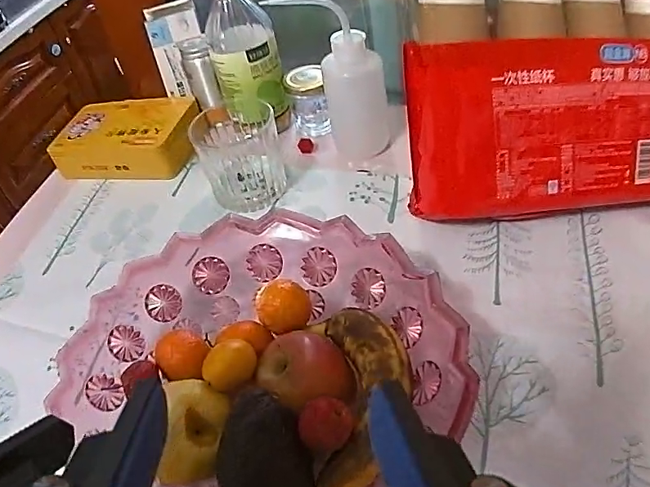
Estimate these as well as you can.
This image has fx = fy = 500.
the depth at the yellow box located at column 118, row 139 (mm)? about 553 millimeters
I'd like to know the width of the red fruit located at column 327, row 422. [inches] about 1.2 inches
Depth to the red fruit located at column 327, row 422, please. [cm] about 26.6 centimeters
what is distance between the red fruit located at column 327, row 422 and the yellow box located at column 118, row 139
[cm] about 42.4 centimeters
